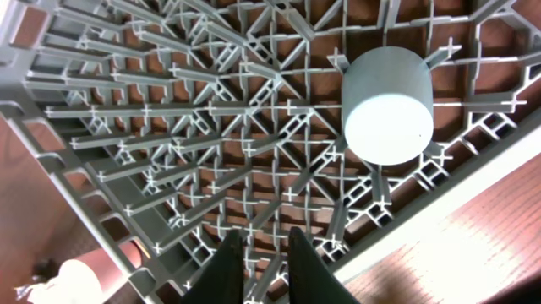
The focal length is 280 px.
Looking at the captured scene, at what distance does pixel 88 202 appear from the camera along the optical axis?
347 mm

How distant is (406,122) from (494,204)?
0.563 feet

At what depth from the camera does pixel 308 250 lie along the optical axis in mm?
80

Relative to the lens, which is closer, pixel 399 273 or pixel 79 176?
pixel 399 273

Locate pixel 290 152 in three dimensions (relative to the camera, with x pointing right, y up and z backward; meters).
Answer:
(0.025, -0.002, -0.312)

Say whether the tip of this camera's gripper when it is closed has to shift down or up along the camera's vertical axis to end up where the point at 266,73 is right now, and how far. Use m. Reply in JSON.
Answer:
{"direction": "up", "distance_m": 0.111}

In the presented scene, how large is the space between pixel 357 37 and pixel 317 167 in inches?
5.51

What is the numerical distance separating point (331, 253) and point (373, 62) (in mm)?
209

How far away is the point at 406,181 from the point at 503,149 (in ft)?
0.273

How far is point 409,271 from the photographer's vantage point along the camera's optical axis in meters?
0.302

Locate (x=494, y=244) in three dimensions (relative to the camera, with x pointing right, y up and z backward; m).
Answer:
(0.225, -0.094, -0.270)

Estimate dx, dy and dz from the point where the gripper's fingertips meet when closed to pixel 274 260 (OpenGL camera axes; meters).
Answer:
(0.008, -0.098, -0.235)

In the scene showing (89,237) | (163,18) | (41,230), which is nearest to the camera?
(163,18)

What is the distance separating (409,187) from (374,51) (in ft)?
0.469

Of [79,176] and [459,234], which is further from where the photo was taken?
[79,176]

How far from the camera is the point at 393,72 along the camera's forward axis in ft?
0.634

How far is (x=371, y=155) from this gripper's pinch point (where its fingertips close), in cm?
13.4

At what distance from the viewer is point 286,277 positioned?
0.339 metres

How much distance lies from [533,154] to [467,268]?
0.133 m

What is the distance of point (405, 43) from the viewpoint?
26.0 centimetres

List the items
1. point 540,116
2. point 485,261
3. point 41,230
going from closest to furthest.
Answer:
point 540,116 < point 485,261 < point 41,230

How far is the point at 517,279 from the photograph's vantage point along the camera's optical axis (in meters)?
0.268

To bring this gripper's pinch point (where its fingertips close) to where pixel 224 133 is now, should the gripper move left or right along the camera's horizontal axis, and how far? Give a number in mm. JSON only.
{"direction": "left", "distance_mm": 53}

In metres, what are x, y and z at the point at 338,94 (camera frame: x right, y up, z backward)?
(0.074, 0.060, -0.289)

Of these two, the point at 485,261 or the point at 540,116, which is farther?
the point at 485,261

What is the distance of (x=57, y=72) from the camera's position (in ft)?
1.328

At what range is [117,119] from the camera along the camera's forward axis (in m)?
0.401
